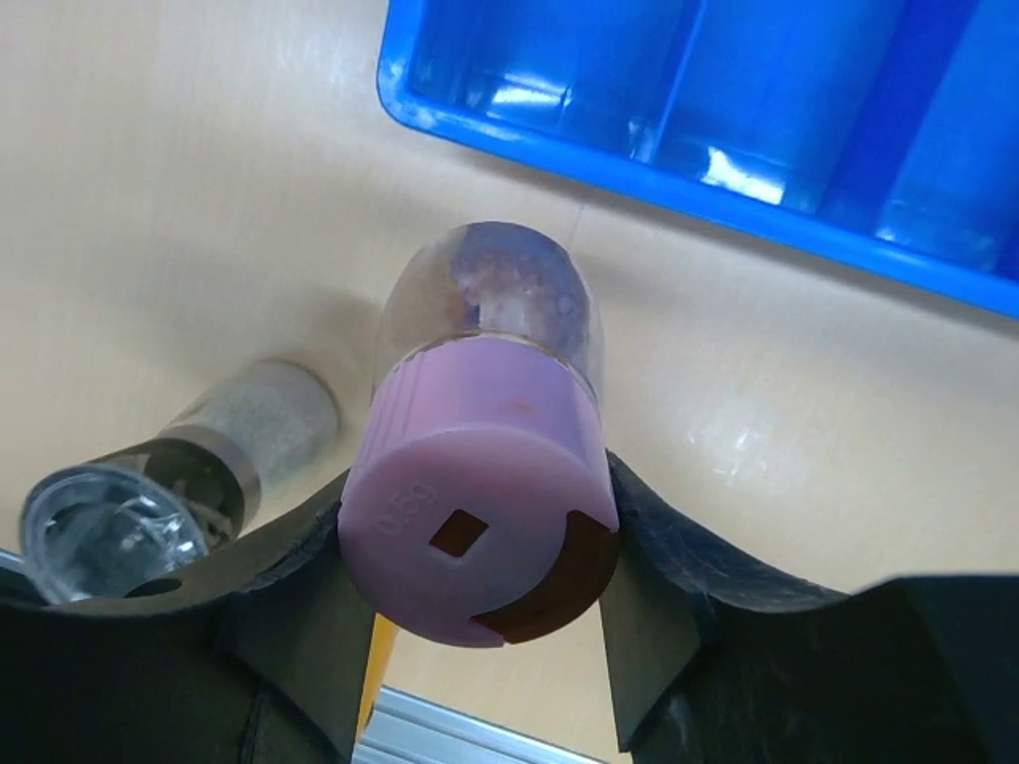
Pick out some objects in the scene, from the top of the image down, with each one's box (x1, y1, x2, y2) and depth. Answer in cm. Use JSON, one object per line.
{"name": "blue plastic tray", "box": [377, 0, 1019, 317], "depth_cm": 23.6}
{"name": "glass pepper grinder", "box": [21, 361, 339, 603], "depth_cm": 19.4}

